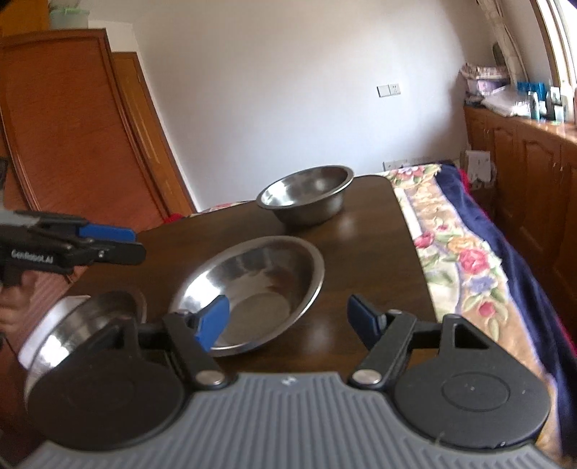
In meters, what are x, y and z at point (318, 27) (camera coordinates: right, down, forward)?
(0.176, -1.475, 1.463)

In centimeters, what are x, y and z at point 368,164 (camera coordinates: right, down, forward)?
(57.3, -54.3, 194.8)

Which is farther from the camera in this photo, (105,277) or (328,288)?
(105,277)

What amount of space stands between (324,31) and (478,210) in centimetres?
157.0

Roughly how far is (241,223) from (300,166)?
1774 millimetres

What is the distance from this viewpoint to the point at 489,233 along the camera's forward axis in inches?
26.69

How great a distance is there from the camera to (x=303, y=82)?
67.56 inches

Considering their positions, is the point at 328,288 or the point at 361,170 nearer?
the point at 328,288

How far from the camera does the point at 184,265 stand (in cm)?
32.8

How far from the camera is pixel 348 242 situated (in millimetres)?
261

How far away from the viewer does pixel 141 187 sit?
121.8cm

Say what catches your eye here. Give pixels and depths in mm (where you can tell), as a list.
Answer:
- wide bowl [252, 289]: 227 mm
- dark desk [361, 230]: 273 mm
- deep bowl [307, 194]

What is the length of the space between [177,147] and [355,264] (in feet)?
7.819

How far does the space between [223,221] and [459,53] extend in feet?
6.720

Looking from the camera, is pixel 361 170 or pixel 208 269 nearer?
pixel 208 269

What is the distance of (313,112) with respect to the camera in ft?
5.974

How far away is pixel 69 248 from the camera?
5.17 inches

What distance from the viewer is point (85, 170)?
87.4 cm
